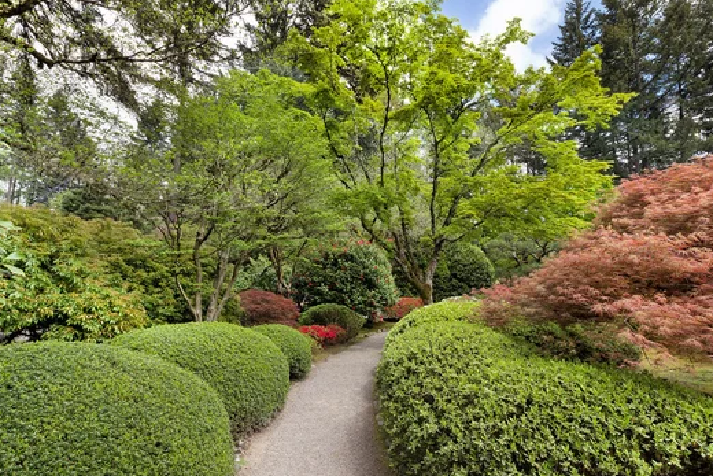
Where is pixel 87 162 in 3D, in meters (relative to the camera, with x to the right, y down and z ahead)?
(-3.16, -0.89, 4.04)

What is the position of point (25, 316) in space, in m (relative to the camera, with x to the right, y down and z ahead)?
(-3.50, 0.83, 3.65)

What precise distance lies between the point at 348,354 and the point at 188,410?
5.12 metres

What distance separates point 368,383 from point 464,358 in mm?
2746

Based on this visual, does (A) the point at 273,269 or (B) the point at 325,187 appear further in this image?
(A) the point at 273,269

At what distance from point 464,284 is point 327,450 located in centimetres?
1025

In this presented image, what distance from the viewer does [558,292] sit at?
320 cm

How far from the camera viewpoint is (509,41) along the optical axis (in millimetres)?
7063

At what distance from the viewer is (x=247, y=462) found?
3.40 meters

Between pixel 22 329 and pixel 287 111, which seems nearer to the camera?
pixel 22 329

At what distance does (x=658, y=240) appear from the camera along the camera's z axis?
276 centimetres

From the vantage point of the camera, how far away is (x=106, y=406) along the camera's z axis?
7.03 feet

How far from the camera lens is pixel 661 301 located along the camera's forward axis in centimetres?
263

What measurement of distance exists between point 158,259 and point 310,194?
3.02 m

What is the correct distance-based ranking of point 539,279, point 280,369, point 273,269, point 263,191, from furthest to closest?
point 273,269 → point 263,191 → point 280,369 → point 539,279

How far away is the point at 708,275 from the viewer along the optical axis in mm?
2683

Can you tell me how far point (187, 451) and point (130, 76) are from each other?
5.72m

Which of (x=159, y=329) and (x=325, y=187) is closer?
(x=159, y=329)

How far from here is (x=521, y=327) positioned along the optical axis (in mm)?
3943

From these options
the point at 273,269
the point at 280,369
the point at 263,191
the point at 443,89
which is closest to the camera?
the point at 280,369

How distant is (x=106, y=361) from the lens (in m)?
2.50

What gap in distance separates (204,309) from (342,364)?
2.87 metres

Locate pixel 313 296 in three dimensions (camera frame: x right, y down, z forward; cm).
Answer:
(-121, 167, 950)
